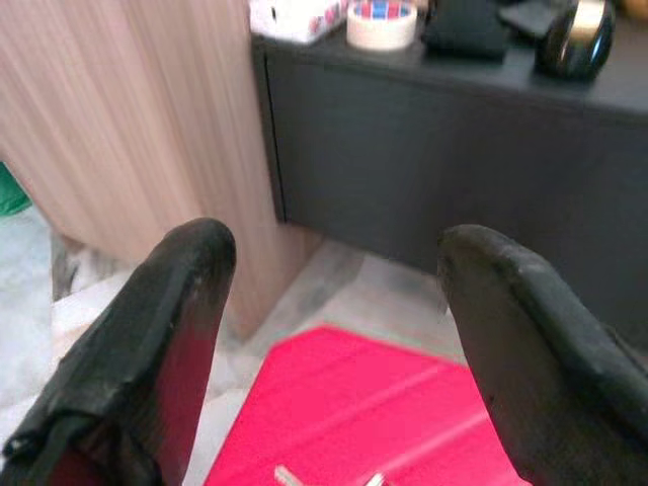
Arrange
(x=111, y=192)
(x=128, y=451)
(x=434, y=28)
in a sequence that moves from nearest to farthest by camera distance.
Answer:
(x=128, y=451) < (x=434, y=28) < (x=111, y=192)

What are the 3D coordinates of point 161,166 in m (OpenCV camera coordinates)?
(-0.224, -0.096, 0.568)

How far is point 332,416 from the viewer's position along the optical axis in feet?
1.06

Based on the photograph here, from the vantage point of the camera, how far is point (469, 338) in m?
0.09

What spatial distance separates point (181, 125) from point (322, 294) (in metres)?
0.54

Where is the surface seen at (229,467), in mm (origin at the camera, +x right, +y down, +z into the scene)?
(-69, 169, 299)

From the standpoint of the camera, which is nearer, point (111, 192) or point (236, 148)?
point (236, 148)

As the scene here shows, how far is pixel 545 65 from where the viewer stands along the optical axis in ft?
1.52

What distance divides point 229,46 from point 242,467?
1.590ft

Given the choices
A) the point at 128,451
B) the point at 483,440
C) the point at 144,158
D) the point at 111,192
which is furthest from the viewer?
the point at 111,192

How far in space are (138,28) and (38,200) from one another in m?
0.69

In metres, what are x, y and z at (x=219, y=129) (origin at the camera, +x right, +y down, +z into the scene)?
(-0.146, -0.150, 0.577)

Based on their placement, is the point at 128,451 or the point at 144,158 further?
the point at 144,158

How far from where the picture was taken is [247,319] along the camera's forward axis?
2.743ft

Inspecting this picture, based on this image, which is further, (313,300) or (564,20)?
(313,300)

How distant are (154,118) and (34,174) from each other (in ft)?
1.65

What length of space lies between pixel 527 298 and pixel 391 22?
0.51 m

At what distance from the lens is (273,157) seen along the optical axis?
688 mm

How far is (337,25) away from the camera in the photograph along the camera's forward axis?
0.57 metres

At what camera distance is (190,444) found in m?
0.08

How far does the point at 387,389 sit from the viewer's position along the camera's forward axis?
0.34 m

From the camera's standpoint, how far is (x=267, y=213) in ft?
2.52

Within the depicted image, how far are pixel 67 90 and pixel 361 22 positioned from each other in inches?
15.90
